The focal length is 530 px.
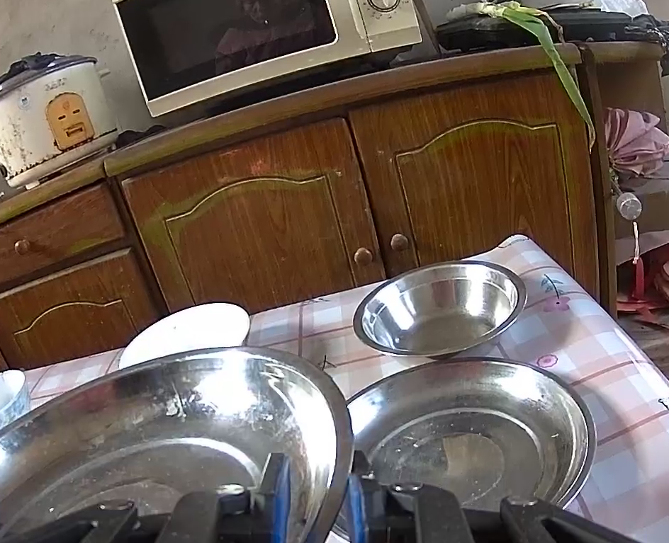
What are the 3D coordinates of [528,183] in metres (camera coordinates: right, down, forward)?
(0.308, -0.145, 0.797)

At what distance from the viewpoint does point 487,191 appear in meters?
0.802

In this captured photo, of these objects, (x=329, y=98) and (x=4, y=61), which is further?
(x=4, y=61)

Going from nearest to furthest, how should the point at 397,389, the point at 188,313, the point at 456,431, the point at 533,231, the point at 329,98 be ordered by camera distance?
the point at 456,431 < the point at 397,389 < the point at 188,313 < the point at 329,98 < the point at 533,231

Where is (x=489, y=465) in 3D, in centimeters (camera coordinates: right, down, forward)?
(11.5, 13.9, 35.6)

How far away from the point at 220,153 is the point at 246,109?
0.266 ft

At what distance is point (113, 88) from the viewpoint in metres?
1.189

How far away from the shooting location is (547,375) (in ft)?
1.287

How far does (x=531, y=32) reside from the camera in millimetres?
677

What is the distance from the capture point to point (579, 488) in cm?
27.7

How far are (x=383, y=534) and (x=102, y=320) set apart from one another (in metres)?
0.908

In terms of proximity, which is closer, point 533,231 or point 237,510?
point 237,510

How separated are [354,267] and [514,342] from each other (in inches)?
15.67

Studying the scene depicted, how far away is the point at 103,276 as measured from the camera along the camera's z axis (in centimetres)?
86.2

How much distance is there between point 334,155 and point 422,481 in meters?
0.539

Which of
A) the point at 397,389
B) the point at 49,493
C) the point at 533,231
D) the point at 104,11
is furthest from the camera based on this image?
the point at 104,11

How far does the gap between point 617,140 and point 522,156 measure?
11.45 inches

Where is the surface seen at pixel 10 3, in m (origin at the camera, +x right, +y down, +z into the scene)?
(-0.835, -0.751, 1.081)

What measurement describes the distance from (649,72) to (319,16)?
0.878m

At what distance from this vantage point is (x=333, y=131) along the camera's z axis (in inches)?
30.37

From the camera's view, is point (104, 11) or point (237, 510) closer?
point (237, 510)

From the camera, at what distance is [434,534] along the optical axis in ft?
0.243

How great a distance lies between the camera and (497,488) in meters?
0.332
